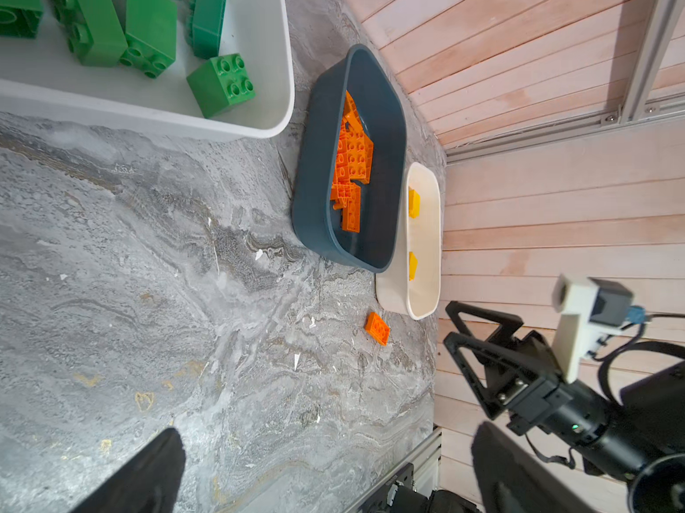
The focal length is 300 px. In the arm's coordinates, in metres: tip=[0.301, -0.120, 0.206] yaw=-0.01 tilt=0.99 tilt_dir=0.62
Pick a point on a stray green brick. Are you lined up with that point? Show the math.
Stray green brick: at (219, 83)
Going straight down, the gripper lands at: (114, 358)
Offset right in the image ≈ 0.051 m
Offset up in the image ≈ 0.198 m
Image right, in the arm's axes = (cos(yaw), sin(yaw)) = (cos(-0.01), sin(-0.01)) = (1.000, -0.010)
Image up, in the arm's axes = (-sin(yaw), cos(yaw)) = (0.010, 1.000)
Move = offset right * image right + offset up * image up = 0.051 * (1.000, -0.010) + 0.198 * (0.010, 1.000) = (0.053, 0.197) m
Goal = tip + move = (0.301, -0.120) + (0.053, 0.197) = (0.354, 0.077) m
Distance to move = sqrt(0.053^2 + 0.197^2) = 0.204 m
Lined up (within 0.02 m)? 0.204 >= 0.02, so no
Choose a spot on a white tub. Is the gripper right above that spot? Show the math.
White tub: at (404, 295)
Going straight down, the gripper lands at: (114, 358)
Offset right in the image ≈ 0.373 m
Offset up in the image ≈ 0.033 m
Image right, in the arm's axes = (cos(yaw), sin(yaw)) = (cos(-0.01), sin(-0.01)) = (1.000, -0.010)
Image up, in the arm's axes = (-sin(yaw), cos(yaw)) = (0.010, 1.000)
Move = offset right * image right + offset up * image up = 0.373 * (1.000, -0.010) + 0.033 * (0.010, 1.000) = (0.373, 0.029) m
Goal = tip + move = (0.301, -0.120) + (0.373, 0.029) = (0.674, -0.091) m
Distance to move = sqrt(0.373^2 + 0.029^2) = 0.374 m
Lined up (within 0.02 m)? 0.374 >= 0.02, so no
